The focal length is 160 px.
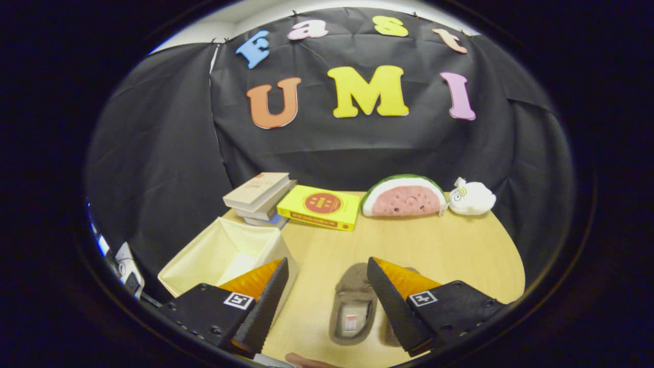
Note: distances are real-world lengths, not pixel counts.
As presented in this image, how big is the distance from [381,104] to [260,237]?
75.3 cm

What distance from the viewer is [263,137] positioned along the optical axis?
0.834 m

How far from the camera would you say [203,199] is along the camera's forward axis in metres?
0.803

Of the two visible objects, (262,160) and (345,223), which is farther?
(262,160)

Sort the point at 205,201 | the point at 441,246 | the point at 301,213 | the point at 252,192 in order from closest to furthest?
the point at 441,246
the point at 301,213
the point at 252,192
the point at 205,201

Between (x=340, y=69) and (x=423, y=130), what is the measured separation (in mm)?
523

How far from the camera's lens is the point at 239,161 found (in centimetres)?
93.4

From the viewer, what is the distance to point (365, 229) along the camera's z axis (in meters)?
0.494

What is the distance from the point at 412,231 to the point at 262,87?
1.065m

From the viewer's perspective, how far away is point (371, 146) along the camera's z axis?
2.458ft

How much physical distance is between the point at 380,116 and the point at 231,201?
0.754 meters

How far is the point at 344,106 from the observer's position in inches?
27.13

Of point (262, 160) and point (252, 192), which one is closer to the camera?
point (252, 192)

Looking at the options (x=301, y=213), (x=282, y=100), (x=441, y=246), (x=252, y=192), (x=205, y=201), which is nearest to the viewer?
(x=441, y=246)

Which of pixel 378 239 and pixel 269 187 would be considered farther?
pixel 269 187

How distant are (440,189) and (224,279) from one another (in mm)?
731

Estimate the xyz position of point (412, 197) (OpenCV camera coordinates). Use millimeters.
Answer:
(259, 39, 485)

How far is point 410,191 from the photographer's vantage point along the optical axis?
0.487 m

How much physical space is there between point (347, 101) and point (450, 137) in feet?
1.794

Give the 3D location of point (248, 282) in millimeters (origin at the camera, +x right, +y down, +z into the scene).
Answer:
(-60, 79, 87)

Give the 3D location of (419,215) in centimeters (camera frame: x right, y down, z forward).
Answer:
(31.3, 11.9, 52.4)

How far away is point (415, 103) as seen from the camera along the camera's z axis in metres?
0.596

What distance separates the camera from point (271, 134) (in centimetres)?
81.8
